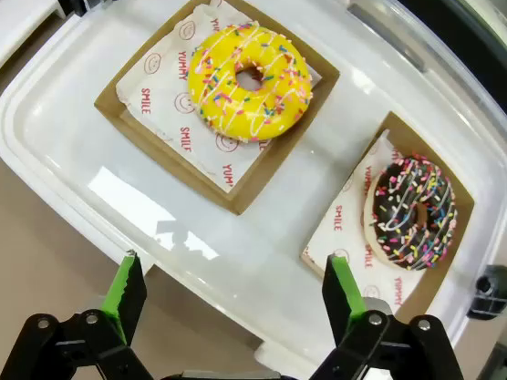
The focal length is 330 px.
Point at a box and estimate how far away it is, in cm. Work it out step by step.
Location: (236, 201)
Edge pixels: (147, 40), (291, 148)
Size in the image = sqrt((291 - 147)^2 + (148 - 40)^2) = 180 px
True size ≈ 13.4 cm
Distance = focal length * true size / size in the image = 330 * 13.4 / 180 = 24.6 cm
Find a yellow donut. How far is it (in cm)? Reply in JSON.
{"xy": [243, 115], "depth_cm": 22.6}
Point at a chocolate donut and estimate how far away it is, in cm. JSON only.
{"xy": [410, 211], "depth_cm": 22.0}
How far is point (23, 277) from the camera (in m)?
0.226
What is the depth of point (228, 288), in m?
0.234
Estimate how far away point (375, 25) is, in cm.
27.7
